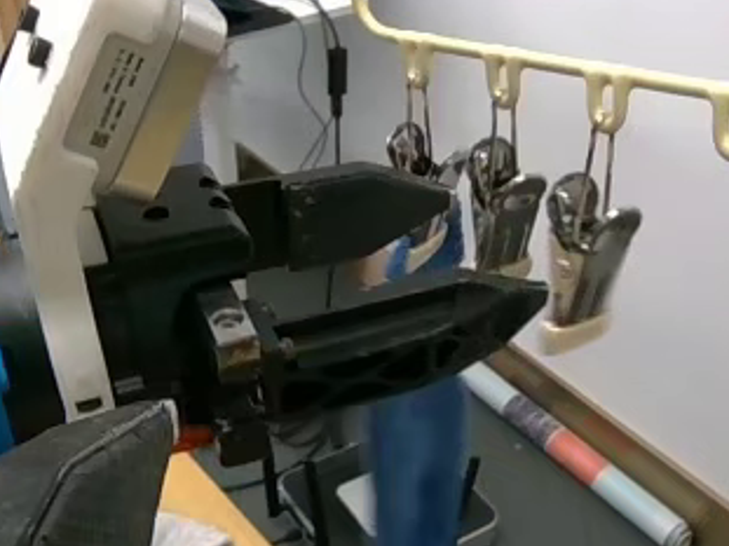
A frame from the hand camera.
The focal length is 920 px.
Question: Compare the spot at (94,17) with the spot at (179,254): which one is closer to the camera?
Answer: the spot at (94,17)

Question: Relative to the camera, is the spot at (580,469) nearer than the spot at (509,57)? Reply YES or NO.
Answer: NO

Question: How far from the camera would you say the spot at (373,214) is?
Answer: ~24.8cm

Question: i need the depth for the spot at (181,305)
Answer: ~20.4cm

